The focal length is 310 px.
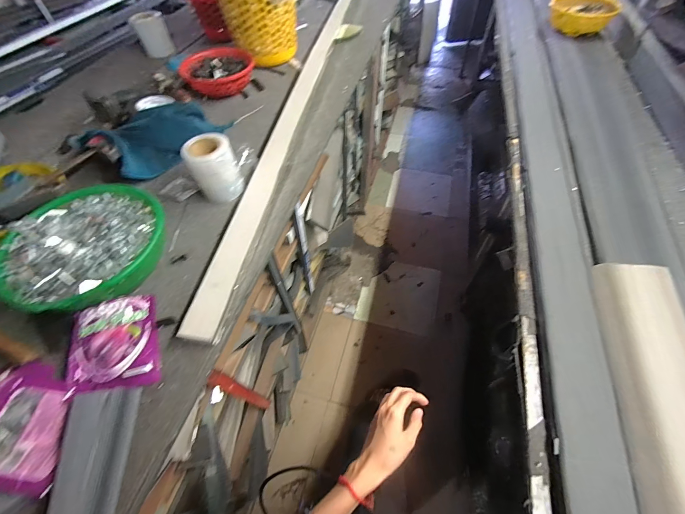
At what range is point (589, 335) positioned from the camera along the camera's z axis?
0.513m

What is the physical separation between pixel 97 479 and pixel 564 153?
42.82 inches

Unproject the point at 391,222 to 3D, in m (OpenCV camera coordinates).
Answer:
(0.298, -0.214, 1.871)

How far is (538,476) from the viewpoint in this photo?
42.5 cm

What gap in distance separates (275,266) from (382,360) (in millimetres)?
877

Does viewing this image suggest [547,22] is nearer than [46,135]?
No

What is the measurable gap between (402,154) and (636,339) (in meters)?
1.884

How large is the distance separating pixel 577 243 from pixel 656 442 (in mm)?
347

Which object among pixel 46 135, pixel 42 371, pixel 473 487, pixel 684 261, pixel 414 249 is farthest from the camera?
pixel 414 249

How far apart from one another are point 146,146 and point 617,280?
95.4 centimetres

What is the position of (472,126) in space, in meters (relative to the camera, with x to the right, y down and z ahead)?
(0.873, -0.873, 2.045)

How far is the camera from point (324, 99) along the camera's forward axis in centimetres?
79.6

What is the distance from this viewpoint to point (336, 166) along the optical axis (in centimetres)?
101.3

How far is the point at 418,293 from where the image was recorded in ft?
5.219

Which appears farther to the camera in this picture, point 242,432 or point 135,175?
point 242,432

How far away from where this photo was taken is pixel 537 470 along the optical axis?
1.407 ft

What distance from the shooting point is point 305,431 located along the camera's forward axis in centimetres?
125.2

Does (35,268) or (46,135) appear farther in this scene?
(46,135)

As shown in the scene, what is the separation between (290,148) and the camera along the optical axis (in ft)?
2.210

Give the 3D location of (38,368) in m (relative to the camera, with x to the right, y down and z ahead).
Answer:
(-0.389, 0.143, 0.391)

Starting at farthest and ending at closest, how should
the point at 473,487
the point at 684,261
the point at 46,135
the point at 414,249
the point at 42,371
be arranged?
the point at 414,249 > the point at 473,487 > the point at 46,135 > the point at 684,261 > the point at 42,371

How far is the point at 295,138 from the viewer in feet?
2.289

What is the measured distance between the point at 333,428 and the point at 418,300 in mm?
718
